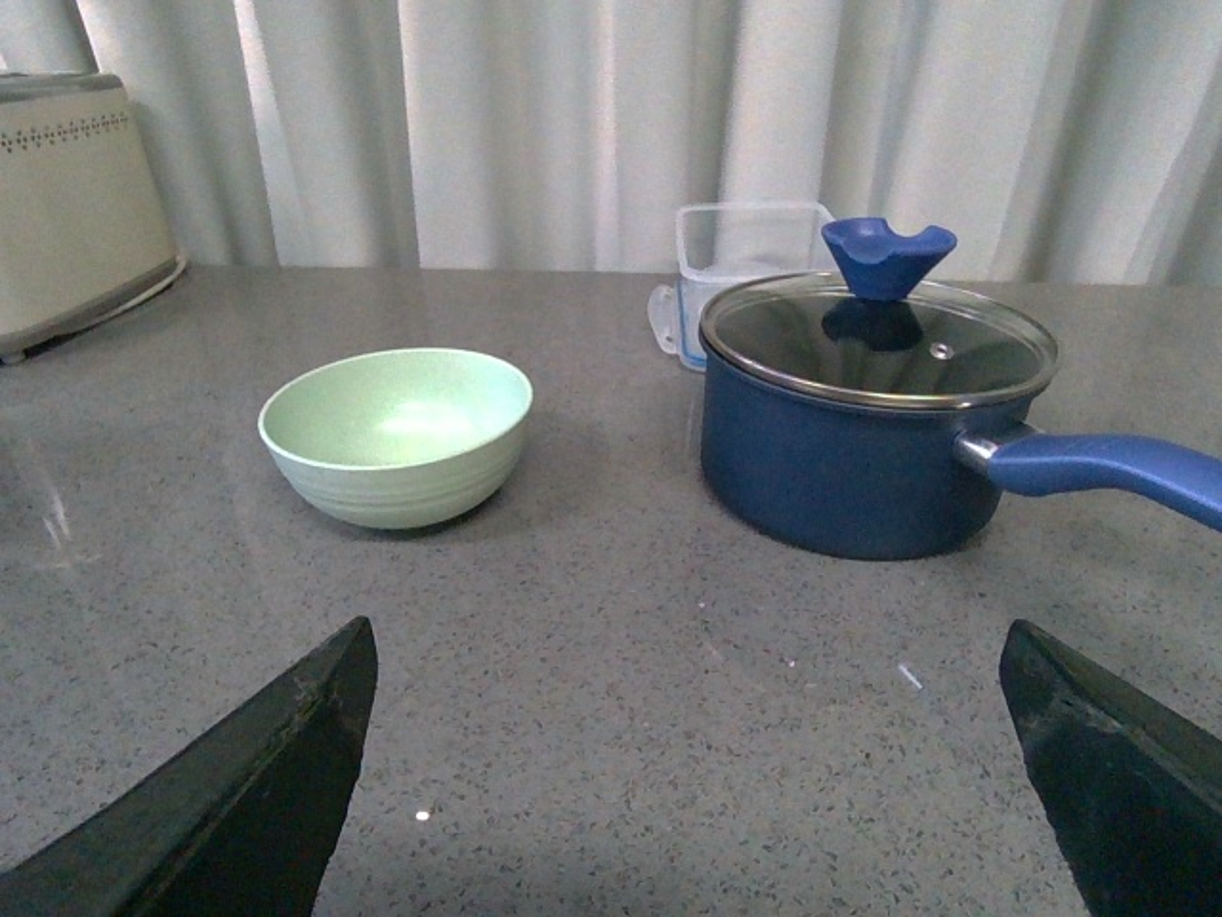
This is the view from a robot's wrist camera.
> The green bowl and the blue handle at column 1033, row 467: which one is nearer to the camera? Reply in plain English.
I'd say the blue handle.
